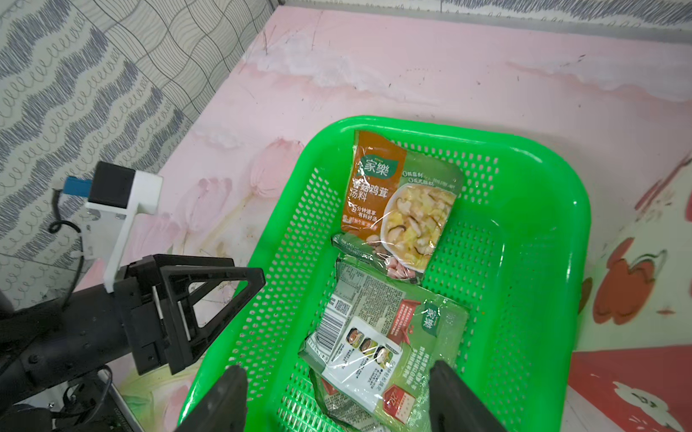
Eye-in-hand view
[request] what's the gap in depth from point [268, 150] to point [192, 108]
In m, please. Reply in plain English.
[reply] Around 0.127 m, I think.
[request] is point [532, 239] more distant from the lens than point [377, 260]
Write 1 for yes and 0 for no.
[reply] 0
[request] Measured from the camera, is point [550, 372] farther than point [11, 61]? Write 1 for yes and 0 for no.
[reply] 0
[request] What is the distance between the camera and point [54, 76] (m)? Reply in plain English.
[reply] I'd estimate 0.407 m.
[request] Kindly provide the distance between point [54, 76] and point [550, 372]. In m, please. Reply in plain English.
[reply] Looks like 0.677 m.
